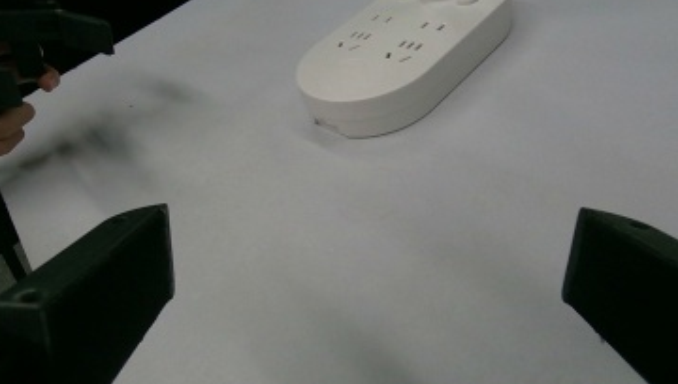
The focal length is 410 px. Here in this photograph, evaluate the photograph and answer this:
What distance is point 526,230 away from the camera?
7.43 inches

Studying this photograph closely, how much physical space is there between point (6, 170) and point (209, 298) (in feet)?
0.966

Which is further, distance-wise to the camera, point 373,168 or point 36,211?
point 36,211

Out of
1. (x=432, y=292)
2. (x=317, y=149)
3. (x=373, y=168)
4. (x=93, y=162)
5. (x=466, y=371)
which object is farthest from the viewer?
(x=93, y=162)

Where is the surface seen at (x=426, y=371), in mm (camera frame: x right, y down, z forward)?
(34, 70, 160)

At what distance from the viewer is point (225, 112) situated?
0.331 metres

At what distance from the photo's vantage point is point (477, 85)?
0.875 ft

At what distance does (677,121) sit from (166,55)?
0.449m

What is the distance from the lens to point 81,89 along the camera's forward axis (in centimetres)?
44.8

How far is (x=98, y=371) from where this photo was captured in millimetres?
66

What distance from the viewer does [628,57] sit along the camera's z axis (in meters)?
0.245

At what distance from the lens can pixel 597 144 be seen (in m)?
0.209

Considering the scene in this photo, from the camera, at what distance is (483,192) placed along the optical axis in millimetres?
209

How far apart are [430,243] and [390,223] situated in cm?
2.4

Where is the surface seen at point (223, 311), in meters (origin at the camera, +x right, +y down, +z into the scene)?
(-0.058, 0.060, 0.204)

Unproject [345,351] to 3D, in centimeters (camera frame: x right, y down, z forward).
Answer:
(0.3, 6.7, 17.4)

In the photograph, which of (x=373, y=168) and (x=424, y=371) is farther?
(x=373, y=168)

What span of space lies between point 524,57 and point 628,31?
0.203 feet

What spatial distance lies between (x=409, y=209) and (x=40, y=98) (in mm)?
475

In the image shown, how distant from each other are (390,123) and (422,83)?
3.0 centimetres

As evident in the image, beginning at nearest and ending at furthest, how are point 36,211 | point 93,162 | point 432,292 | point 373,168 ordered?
point 432,292 → point 373,168 → point 36,211 → point 93,162

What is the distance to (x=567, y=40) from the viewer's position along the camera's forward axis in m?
0.272
